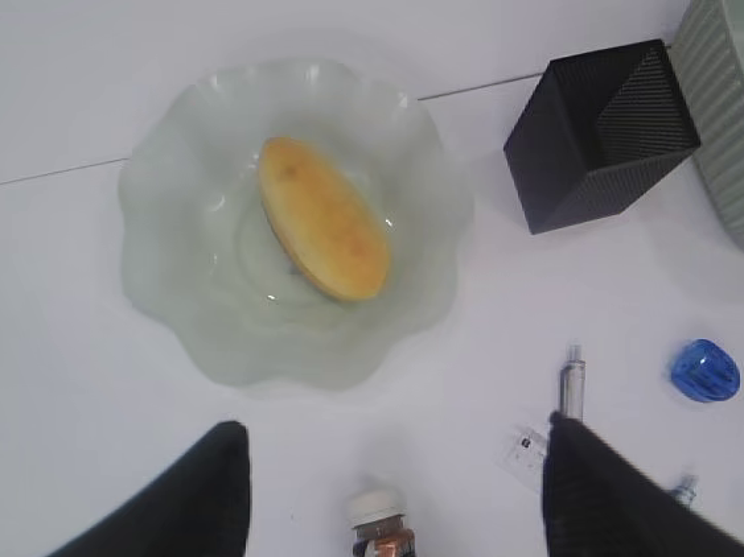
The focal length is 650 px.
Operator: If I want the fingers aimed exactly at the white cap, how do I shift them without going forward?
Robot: For a straight-on approach to the white cap, shift the end effector 0.9 cm left and 17.9 cm down.
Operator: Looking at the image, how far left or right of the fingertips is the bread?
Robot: To line the gripper up with the bread, it needs to move 4.3 cm left.
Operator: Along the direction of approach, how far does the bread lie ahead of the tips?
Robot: Moving straight along its axis, the tool tip reaches the level of the bread after 28.0 cm.
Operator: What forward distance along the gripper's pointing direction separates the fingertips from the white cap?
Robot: The white cap lies ahead of the gripper tips, along the gripper axis, by 21.0 cm.
